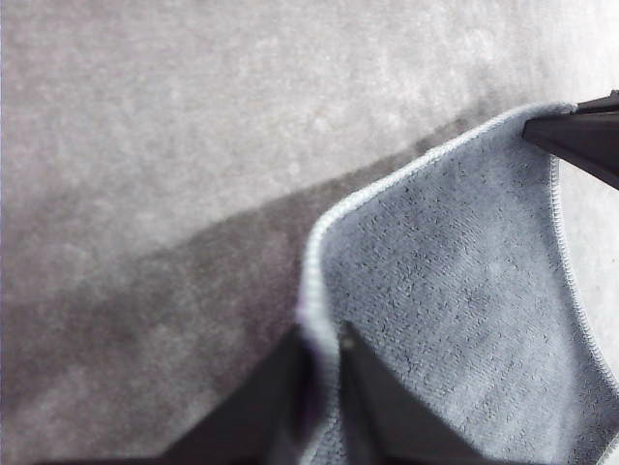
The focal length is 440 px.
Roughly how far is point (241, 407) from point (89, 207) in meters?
0.062

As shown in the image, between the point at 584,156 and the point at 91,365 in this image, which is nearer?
the point at 91,365

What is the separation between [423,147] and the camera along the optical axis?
0.204m

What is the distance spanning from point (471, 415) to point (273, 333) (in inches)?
4.62

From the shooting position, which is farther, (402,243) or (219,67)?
(402,243)

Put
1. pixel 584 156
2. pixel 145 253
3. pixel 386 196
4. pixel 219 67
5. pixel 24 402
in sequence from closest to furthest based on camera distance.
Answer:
pixel 24 402 < pixel 145 253 < pixel 219 67 < pixel 386 196 < pixel 584 156

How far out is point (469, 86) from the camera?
240 mm

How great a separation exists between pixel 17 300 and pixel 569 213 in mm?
335

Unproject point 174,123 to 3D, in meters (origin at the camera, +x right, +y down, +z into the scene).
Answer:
(-0.041, -0.030, 0.123)

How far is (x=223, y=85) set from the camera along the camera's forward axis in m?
0.135

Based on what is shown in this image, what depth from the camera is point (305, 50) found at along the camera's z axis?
0.526 ft

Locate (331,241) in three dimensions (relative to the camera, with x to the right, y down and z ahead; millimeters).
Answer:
(3, 4, 156)

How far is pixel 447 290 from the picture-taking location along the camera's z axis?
200 mm

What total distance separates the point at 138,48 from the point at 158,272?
0.198ft

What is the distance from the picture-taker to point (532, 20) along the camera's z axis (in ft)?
1.022

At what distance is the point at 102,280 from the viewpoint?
0.107 metres

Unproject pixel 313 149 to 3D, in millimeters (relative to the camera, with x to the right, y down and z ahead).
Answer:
(-3, -29, 158)

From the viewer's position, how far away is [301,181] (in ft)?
0.498

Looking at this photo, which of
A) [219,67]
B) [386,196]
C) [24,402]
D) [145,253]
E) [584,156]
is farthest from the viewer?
[584,156]

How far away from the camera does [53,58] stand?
0.105 metres

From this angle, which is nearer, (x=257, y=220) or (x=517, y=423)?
(x=257, y=220)

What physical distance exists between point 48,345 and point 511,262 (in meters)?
0.219

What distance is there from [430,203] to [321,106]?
6.9 centimetres
